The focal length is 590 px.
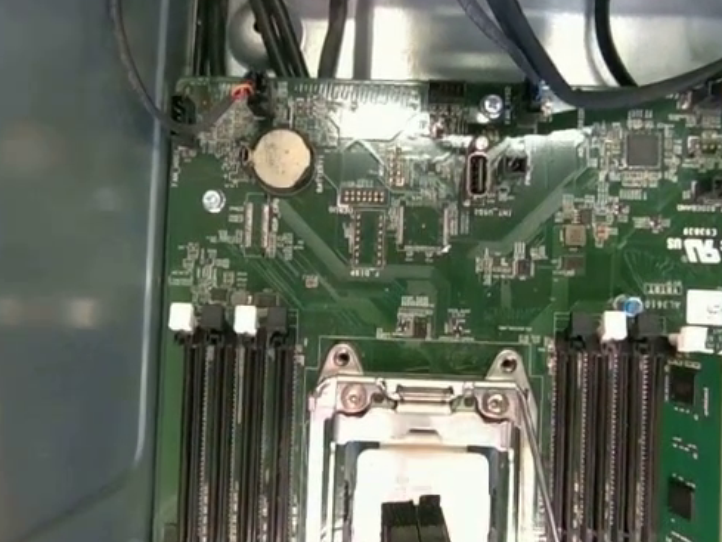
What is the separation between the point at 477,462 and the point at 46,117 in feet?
0.507

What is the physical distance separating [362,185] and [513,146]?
0.174 ft

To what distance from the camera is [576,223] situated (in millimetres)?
196

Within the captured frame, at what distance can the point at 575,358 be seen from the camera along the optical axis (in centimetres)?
19.0

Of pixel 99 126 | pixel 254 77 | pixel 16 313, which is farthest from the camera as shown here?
pixel 254 77

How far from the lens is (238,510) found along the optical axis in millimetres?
195

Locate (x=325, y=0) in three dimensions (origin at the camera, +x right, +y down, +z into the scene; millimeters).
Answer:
(-13, -102, 225)

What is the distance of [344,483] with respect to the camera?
191 mm

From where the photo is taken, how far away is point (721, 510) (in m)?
0.157

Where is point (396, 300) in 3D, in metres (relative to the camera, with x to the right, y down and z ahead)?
(0.012, 0.010, 0.199)

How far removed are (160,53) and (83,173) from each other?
0.216ft

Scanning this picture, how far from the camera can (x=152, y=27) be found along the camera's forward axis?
196mm

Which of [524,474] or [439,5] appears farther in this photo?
[439,5]

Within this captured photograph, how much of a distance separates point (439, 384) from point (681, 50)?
15.2 centimetres

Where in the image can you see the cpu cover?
(353,423)

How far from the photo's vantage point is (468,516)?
0.184 m

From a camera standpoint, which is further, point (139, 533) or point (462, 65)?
point (462, 65)

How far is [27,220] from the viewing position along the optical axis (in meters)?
0.133
